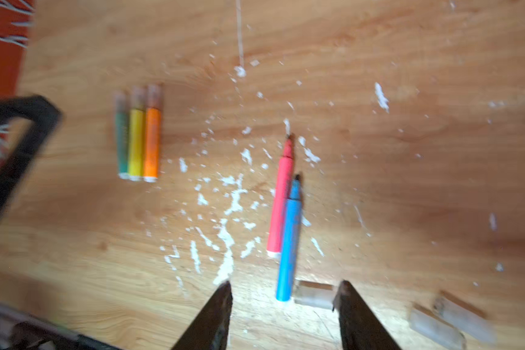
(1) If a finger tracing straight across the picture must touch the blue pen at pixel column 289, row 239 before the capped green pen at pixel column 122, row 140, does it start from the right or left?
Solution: right
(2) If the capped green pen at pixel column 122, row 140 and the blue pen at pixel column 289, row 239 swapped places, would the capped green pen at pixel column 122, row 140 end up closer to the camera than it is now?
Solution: yes
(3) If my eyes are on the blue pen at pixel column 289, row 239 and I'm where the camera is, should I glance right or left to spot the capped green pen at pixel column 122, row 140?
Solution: left
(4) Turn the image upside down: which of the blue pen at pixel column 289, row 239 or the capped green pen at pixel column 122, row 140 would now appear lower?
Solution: the capped green pen
